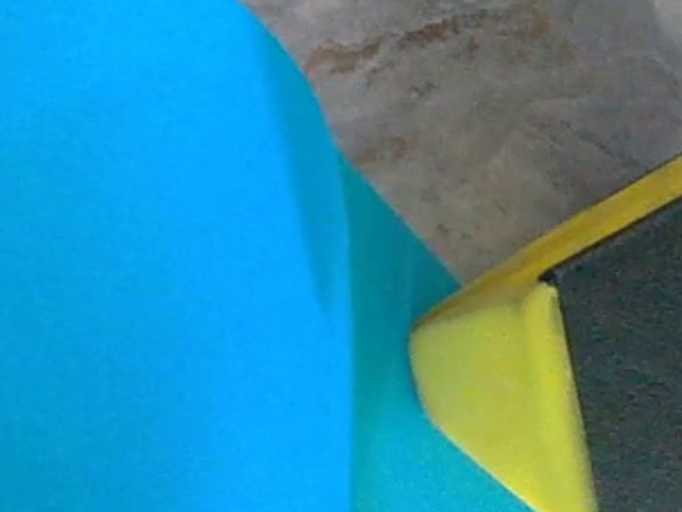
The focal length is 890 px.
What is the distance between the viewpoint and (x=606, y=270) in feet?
0.33

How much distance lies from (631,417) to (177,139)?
71 mm

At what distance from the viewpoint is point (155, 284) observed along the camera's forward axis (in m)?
0.12

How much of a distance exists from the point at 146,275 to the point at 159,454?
0.03m

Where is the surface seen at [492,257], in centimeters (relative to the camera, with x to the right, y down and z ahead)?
(2.6, 0.0, 15.1)

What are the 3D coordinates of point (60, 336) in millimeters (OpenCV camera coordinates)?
(-38, 11, 118)

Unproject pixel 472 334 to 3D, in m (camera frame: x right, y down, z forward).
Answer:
(0.018, 0.011, 0.120)

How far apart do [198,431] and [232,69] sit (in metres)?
0.05

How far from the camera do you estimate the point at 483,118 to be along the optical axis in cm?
15.1

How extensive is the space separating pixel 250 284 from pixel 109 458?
32 millimetres

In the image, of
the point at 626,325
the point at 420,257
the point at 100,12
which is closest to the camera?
the point at 626,325

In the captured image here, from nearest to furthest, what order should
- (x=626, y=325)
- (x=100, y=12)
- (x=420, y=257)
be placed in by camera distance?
(x=626, y=325) < (x=100, y=12) < (x=420, y=257)

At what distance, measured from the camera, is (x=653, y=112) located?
16.8 centimetres

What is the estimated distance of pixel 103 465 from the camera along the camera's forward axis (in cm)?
12.0

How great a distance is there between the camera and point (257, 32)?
0.13 meters

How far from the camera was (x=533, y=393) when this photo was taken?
110 millimetres

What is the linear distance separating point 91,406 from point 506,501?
7.2 centimetres

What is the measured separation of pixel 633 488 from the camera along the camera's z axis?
0.350 feet

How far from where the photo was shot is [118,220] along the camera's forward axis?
12.2 centimetres

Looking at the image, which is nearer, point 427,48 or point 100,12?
point 100,12

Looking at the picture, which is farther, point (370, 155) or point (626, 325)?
point (370, 155)
